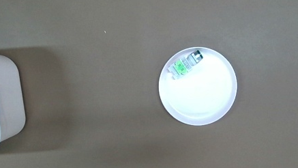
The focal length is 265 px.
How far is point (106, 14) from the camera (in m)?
0.624
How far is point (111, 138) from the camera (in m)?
0.660
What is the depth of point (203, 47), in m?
0.630
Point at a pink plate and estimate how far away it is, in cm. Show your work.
Position in the image: (203, 104)
Edges: (169, 114), (225, 58)
Apparent size = √((225 − 169)² + (114 − 58)²) = 79 px
True size ≈ 18.6 cm
Depth = focal length × true size / apparent size = 265 × 18.6 / 79 = 62.4 cm
